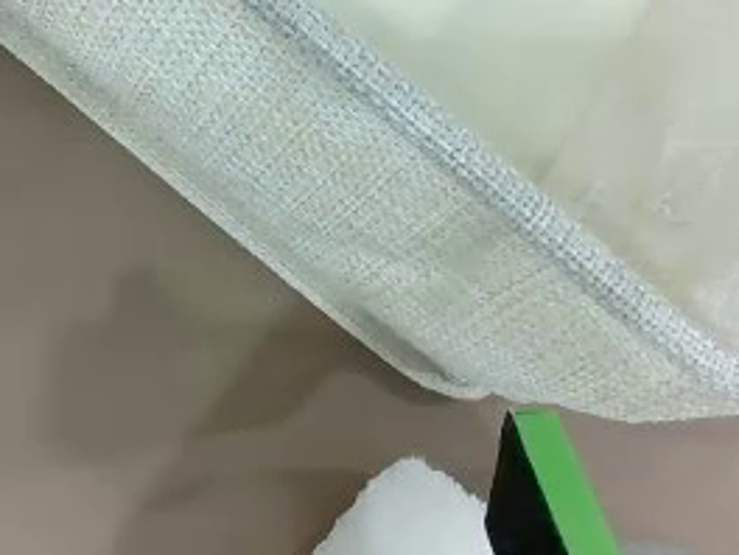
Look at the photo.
Please give distance of point (272,135) from point (79,102). I need it in centimetres. Just the number. 8.4
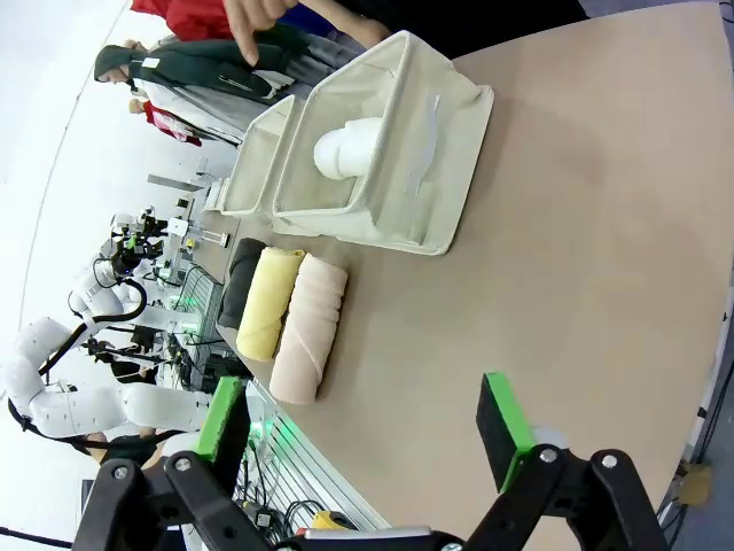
Please give distance of point (284,215) from point (452,235). I need it in centimetres. Just the number. 23.8
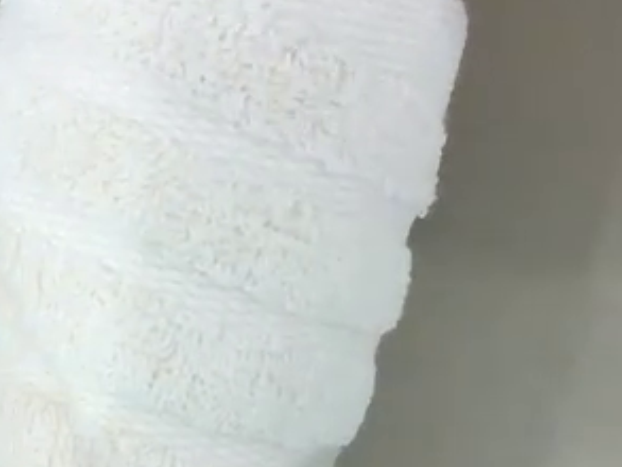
Please give distance of point (105,287) from point (546,349). I need it in centimetres. Just the number. 12.0
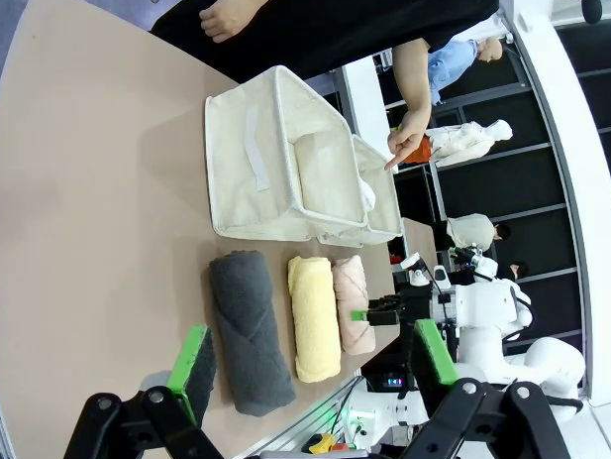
Please give distance of point (140,320) from point (136,125). I need it in centimetres. Just the number. 22.8
